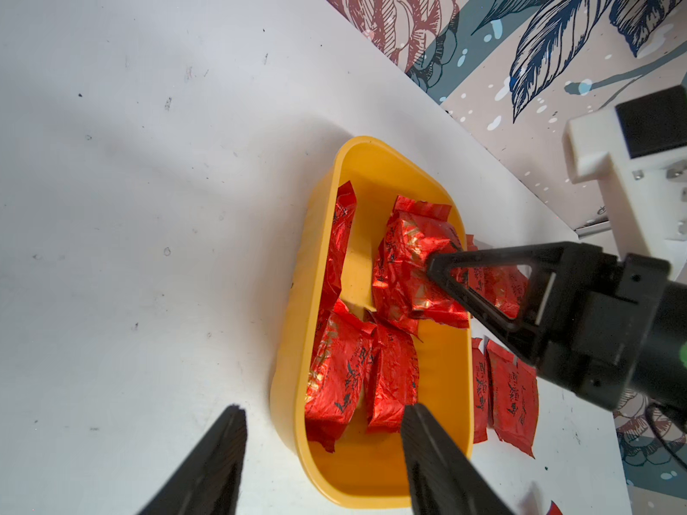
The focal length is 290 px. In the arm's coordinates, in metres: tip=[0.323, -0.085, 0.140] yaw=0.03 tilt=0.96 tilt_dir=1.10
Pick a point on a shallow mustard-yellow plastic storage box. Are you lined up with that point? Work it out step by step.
Shallow mustard-yellow plastic storage box: pixel (390, 174)
Going straight down, the gripper lands at: (219, 387)
Error right in the image ≈ 0.124 m
Error up in the image ≈ 0.172 m
Image right, in the arm's axes = (cos(yaw), sin(yaw)) = (cos(0.03), sin(0.03)) = (1.000, 0.030)
Image up, in the arm's axes = (-sin(yaw), cos(yaw)) = (-0.030, 1.000)
Move = error right × image right + error up × image up = 0.124 × (1.000, 0.030) + 0.172 × (-0.030, 1.000) = (0.119, 0.176) m
New position = tip + move = (0.323, -0.085) + (0.119, 0.176) = (0.442, 0.091) m
Distance to move = √(0.119² + 0.176²) = 0.212 m
Lined up (within 0.02 m)? 0.212 ≥ 0.02, so no
